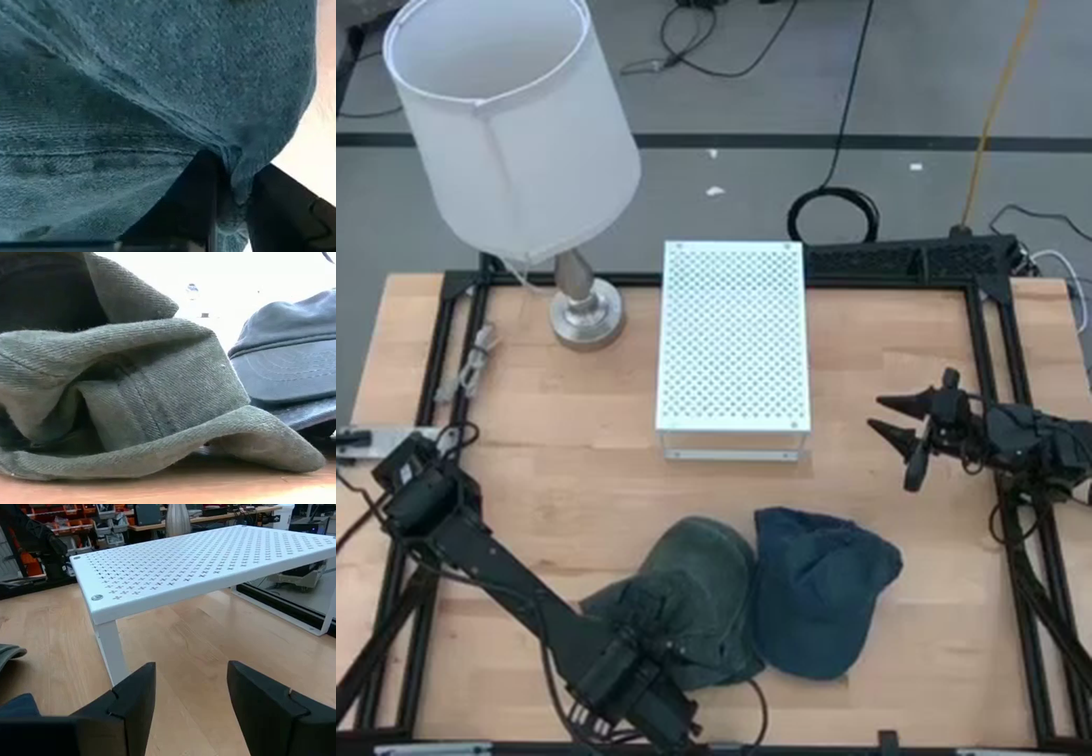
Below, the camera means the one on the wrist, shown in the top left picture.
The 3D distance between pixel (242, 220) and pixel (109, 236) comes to fifty-five millimetres.
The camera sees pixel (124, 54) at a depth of ninety-four millimetres.
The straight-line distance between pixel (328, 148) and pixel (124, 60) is one hundred twenty-one millimetres.
